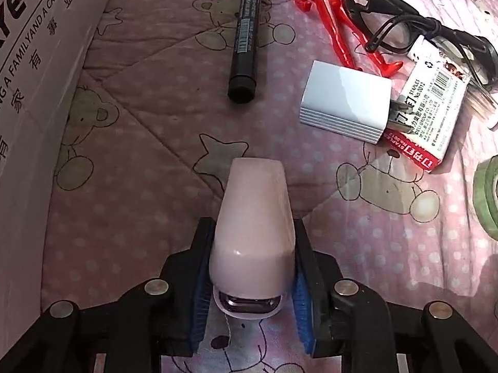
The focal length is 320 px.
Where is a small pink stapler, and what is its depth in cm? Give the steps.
Location: (253, 234)
Edges: (214, 238), (294, 238)
Size in the image = 294 - 214 = 80 px
Physical size ≈ 2.5 cm
Distance = focal length × physical size / size in the image = 320 × 2.5 / 80 = 10.0 cm
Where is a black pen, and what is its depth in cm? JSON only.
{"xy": [245, 29], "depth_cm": 17.2}
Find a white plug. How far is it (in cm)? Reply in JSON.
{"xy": [346, 101], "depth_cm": 14.3}
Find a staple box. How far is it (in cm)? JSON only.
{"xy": [431, 111], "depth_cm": 15.4}
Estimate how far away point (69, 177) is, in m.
0.13
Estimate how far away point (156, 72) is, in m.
0.17
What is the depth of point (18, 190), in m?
0.10
